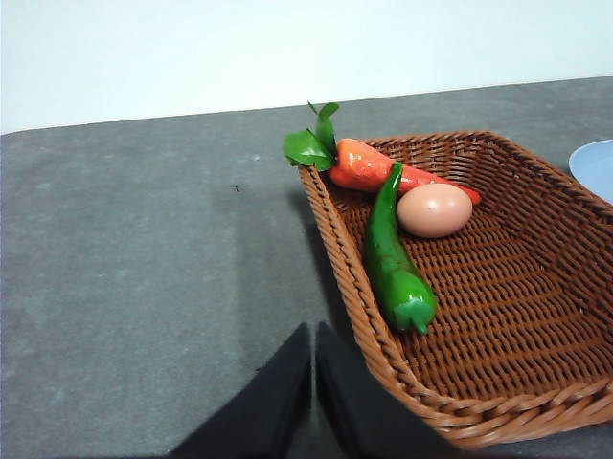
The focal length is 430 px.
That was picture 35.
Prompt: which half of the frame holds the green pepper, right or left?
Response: Right

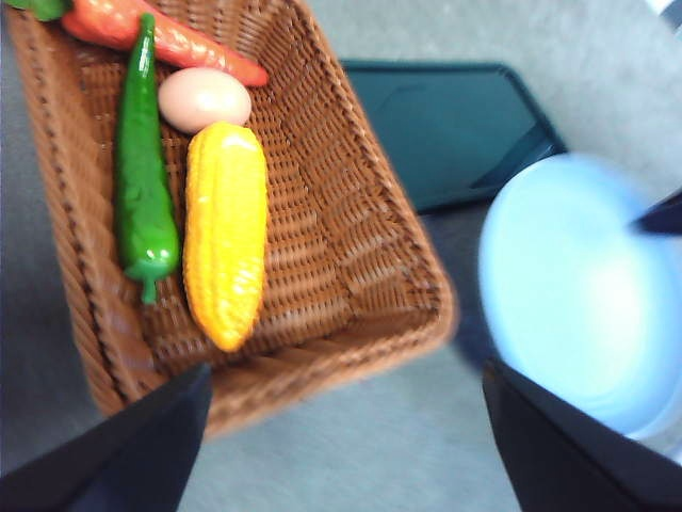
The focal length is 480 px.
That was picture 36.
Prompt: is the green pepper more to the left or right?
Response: Left

